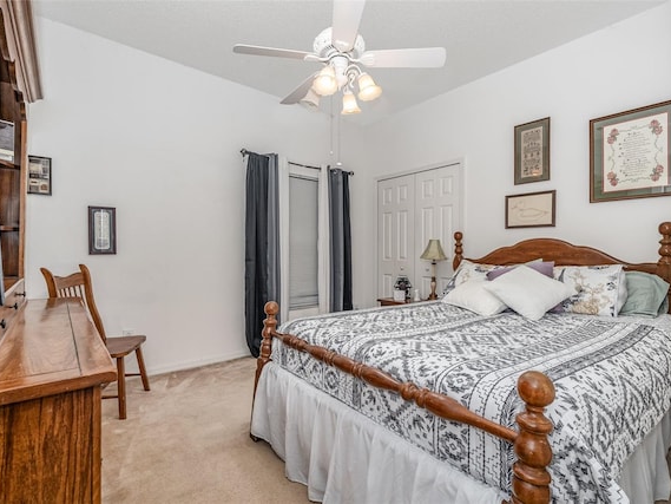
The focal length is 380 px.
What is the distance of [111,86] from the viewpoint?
3153 mm

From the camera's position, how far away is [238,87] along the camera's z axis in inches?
153

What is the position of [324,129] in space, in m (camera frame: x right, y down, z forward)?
(-0.13, -1.47, 4.60)

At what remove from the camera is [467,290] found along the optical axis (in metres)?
2.71

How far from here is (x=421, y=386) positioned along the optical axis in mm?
1371

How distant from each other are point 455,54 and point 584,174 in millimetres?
1438

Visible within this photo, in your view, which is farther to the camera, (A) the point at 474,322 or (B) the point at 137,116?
(B) the point at 137,116

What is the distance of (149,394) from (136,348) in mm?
464

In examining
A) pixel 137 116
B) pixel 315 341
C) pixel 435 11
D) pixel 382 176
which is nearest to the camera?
pixel 315 341

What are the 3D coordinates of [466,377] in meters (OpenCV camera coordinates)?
(0.44, 0.42, 1.30)

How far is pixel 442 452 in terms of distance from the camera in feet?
4.24

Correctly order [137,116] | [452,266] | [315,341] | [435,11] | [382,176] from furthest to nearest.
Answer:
1. [382,176]
2. [452,266]
3. [137,116]
4. [435,11]
5. [315,341]

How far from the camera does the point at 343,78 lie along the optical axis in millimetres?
2082

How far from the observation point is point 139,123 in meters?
3.29

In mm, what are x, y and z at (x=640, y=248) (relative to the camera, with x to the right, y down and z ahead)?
(2188, -26, 2750)

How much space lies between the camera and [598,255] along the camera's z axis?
2.84 metres

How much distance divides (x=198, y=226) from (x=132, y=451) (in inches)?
79.5

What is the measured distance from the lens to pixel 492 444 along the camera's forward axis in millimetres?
1157

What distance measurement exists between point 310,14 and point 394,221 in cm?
251

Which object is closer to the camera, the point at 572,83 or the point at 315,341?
the point at 315,341

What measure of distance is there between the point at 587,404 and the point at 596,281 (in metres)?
1.73

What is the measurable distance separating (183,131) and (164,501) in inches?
116

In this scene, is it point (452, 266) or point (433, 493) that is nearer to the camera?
point (433, 493)
